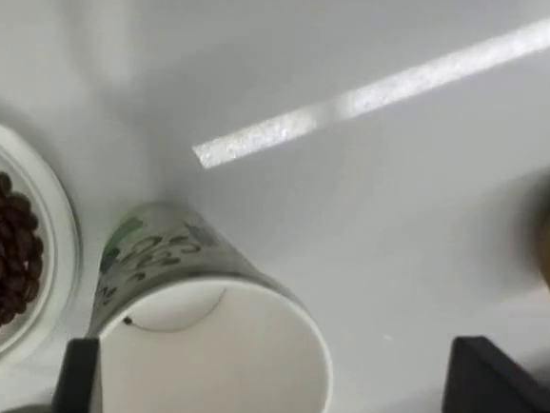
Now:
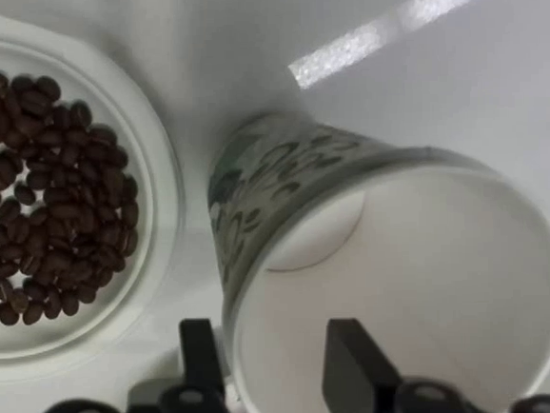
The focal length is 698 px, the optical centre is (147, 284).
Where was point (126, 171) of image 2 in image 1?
[35, 233]
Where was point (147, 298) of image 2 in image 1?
[42, 338]
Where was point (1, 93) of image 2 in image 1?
out of view
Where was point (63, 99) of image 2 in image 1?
out of view
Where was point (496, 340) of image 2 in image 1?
[283, 410]
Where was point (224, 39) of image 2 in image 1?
[126, 141]
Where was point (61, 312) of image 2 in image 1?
out of view
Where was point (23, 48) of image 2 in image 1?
out of view
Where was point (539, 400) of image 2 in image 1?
on the gripper
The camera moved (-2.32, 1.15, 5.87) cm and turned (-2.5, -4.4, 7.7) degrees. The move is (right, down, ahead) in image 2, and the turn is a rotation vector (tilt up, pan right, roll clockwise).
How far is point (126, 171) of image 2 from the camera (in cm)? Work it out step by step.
Match in image 1: (35, 233)
Lens distortion: small
Corrected for the turn = (35, 233) rotated by (2.5, 4.4, -7.7) degrees = (81, 215)
Disparity in x = 81 − 126 = -45 px
Pixels from centre = 81 − 147 = -66 px
Depth = (focal length × move right − pixels from centre × move ahead) / disparity = (698 × (-2.32) − (-66) × 5.87) / (-45) = (-1619.36 − (-387.42)) / (-45) = -1231.94 / (-45) = 27.4 cm
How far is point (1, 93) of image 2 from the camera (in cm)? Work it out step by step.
Match in image 1: out of view, so can't triangulate
Depth ≈ 25.5 cm
